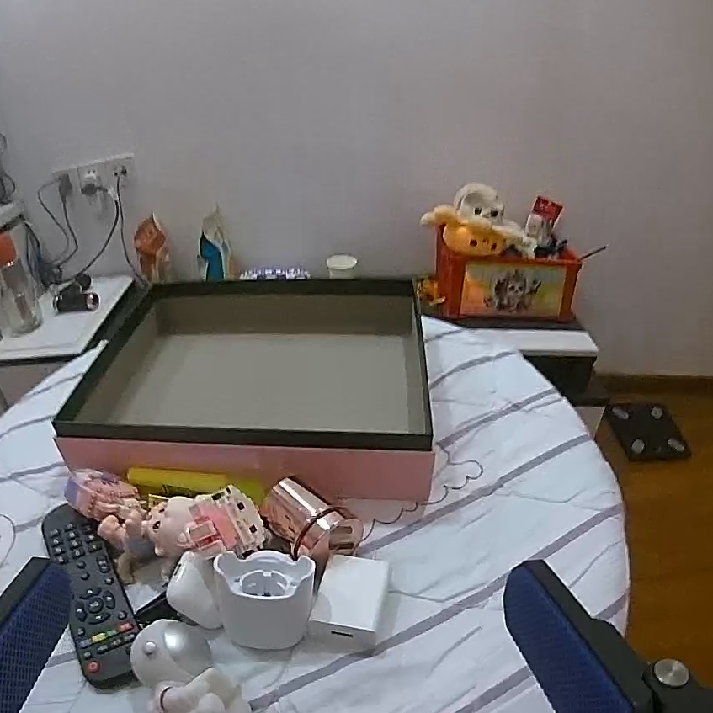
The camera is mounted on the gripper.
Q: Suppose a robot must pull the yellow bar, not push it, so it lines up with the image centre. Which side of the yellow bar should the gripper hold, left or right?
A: Right.
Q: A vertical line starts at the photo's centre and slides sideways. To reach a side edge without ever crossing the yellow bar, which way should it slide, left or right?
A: Right.
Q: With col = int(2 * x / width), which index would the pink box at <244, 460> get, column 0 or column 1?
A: Column 0.
